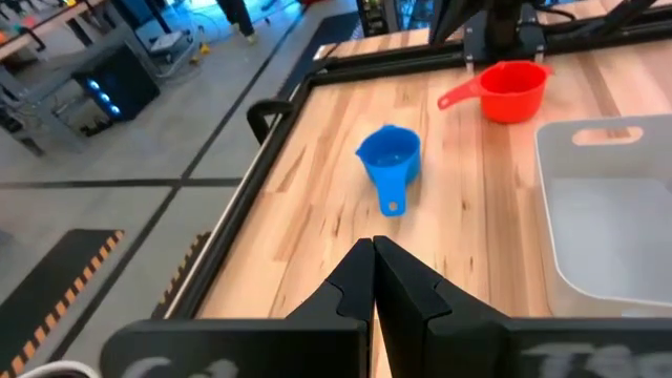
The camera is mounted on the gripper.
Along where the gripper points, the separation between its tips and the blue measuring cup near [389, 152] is 14.9 in.
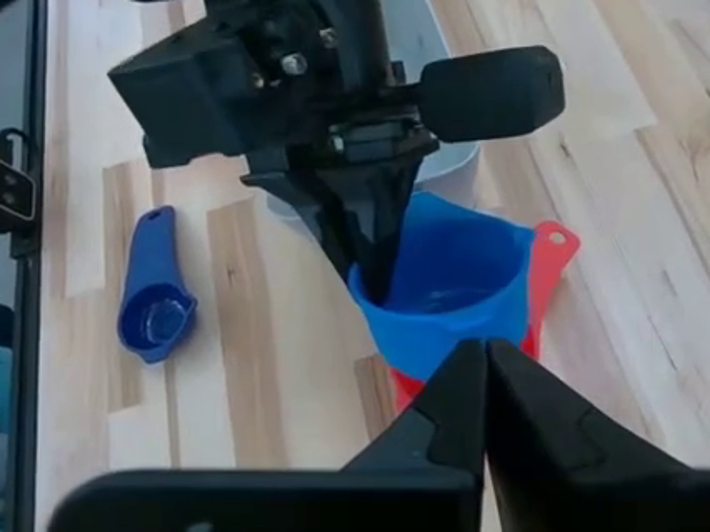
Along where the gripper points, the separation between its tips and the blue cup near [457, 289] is 6.1 in.
